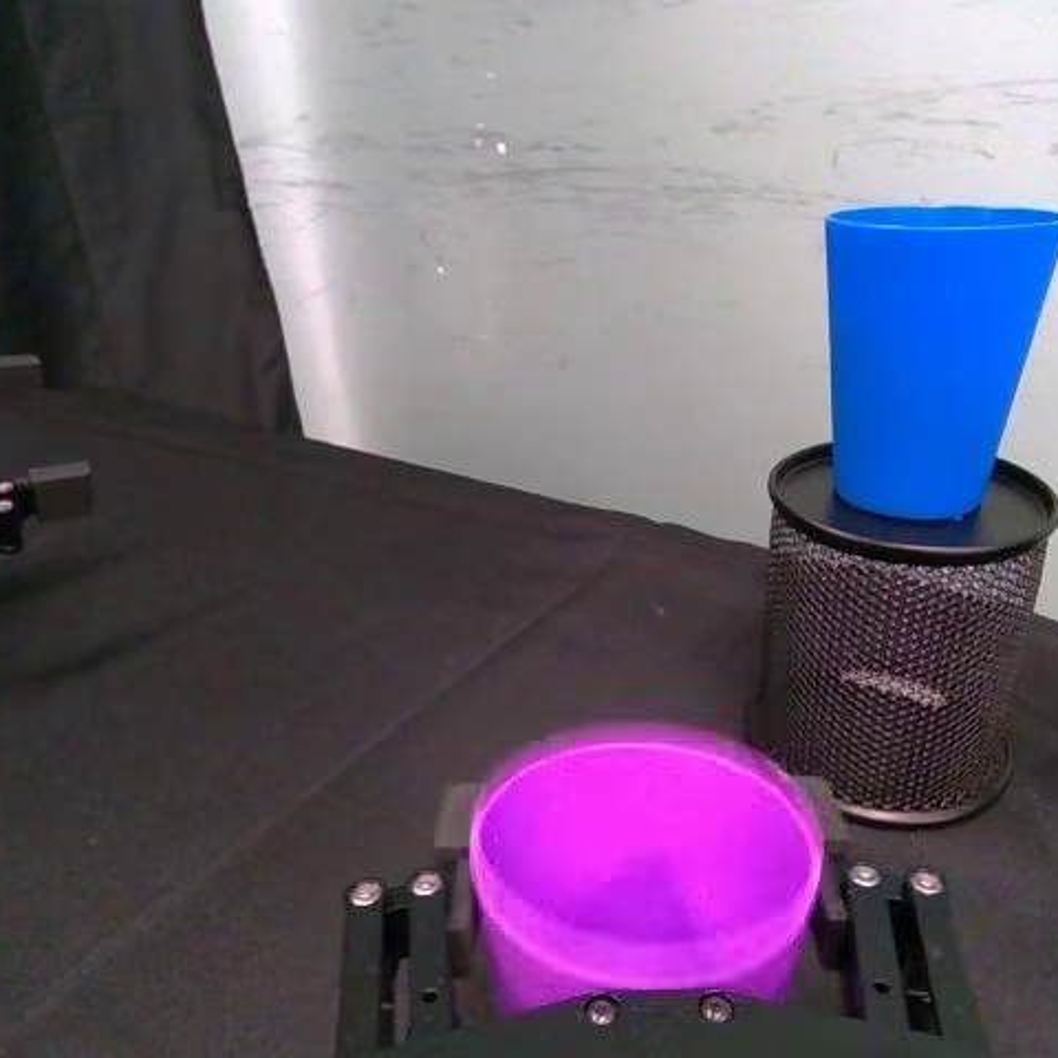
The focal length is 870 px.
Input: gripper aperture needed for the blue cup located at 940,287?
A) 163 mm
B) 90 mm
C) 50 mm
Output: C
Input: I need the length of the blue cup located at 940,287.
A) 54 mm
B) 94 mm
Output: B
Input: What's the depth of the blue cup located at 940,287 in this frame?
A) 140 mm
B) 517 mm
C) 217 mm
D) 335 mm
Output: C
